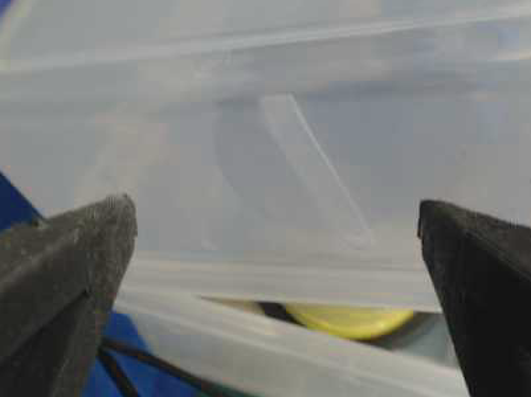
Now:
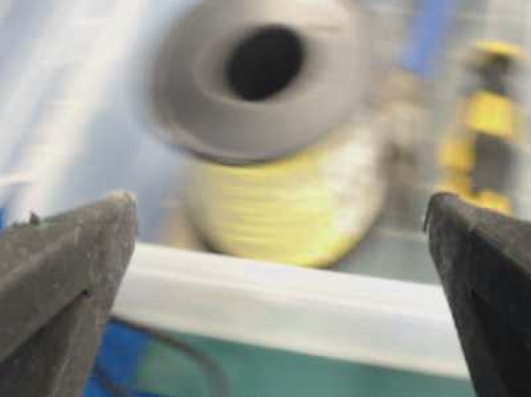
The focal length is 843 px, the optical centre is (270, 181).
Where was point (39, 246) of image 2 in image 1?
on the gripper
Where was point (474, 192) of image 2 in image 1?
out of view
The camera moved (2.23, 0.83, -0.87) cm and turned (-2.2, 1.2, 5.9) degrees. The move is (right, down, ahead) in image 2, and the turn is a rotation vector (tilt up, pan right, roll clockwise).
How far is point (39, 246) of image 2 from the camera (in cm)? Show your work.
In image 1: it moves with the camera, so can't triangulate
Depth ≈ 12.5 cm
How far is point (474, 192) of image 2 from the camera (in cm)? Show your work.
In image 1: out of view, so can't triangulate
Depth ≈ 31.0 cm
